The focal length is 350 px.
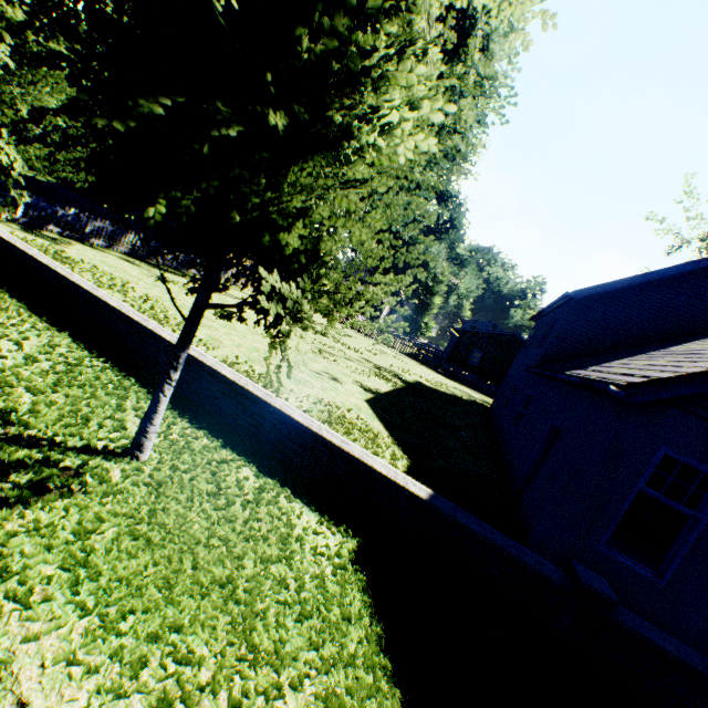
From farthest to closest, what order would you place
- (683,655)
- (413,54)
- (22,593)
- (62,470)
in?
(683,655), (62,470), (413,54), (22,593)

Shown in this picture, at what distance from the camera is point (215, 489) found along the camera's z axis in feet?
14.4

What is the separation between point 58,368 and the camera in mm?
5469

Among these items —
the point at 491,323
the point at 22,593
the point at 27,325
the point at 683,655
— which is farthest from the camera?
the point at 491,323

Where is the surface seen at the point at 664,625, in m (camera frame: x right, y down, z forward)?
(5.08, 4.45, 5.80)

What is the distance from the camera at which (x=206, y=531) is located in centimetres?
368

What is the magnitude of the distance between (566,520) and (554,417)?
3432mm

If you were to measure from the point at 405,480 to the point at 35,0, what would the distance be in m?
5.67

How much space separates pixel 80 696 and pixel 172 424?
346 centimetres

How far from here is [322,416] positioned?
28.3ft

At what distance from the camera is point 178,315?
11.5 meters

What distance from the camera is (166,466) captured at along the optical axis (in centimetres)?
442

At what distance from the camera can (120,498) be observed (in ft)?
11.8

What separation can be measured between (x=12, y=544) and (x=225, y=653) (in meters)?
1.86

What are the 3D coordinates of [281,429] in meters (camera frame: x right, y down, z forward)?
(-1.19, 1.24, 5.80)

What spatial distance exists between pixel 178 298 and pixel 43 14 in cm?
1294

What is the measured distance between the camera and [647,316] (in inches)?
556

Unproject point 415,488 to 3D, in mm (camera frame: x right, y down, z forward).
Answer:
(888, 1944, 5121)

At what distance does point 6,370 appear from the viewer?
15.8 feet

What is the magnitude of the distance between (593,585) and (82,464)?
20.0ft

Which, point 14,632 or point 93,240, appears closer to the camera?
point 14,632

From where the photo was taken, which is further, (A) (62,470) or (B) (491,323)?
(B) (491,323)

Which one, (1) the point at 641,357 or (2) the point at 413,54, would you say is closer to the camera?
(2) the point at 413,54
